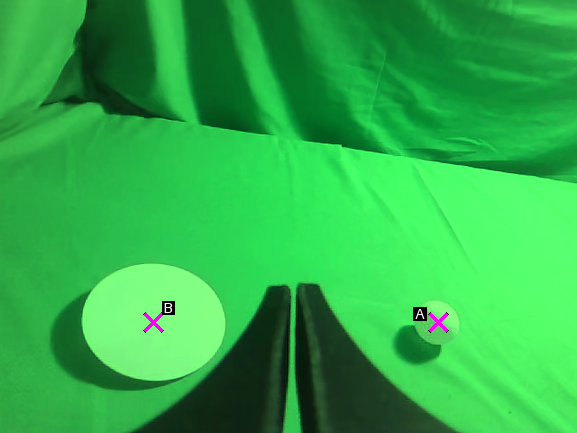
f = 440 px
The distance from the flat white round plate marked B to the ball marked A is 252mm.
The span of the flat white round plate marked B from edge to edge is 116mm.
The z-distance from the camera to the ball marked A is 406mm.
